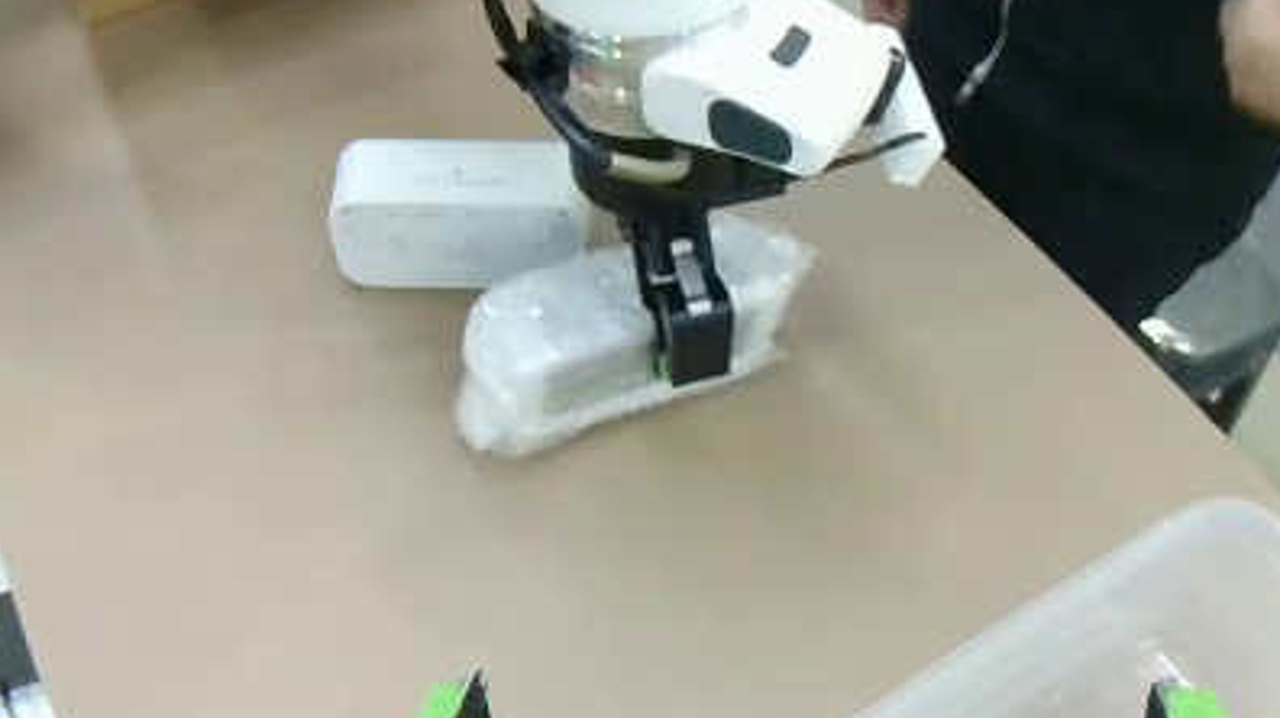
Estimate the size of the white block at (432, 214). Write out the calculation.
True size ≈ 13.3 cm
Opposite edges: (331, 212), (586, 218)
Apparent size = √((586 - 331)² + (218 - 212)²) = 255 px
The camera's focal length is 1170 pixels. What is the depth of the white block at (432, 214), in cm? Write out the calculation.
Depth = focal length · true size / apparent size = 1170 · 13.3 / 255 = 61.0 cm
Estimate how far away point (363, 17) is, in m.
0.77
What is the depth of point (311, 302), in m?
0.61
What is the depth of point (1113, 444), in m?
0.62
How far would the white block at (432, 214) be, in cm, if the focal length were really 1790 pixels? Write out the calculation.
Depth = focal length · true size / apparent size = 1790 · 13.3 / 255 = 93.4 cm
